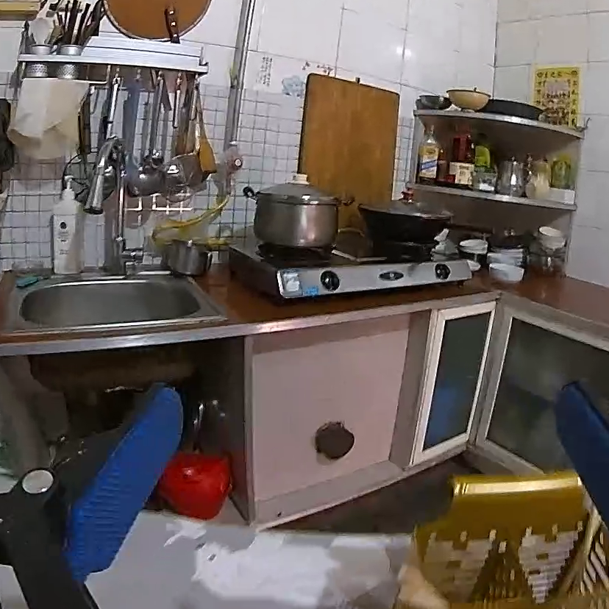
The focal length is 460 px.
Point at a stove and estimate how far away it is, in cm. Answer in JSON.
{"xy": [351, 267], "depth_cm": 122.4}
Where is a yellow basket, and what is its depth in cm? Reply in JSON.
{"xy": [507, 586], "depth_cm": 26.2}
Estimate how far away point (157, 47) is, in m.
1.178
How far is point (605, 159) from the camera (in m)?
1.731
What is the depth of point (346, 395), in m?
1.281
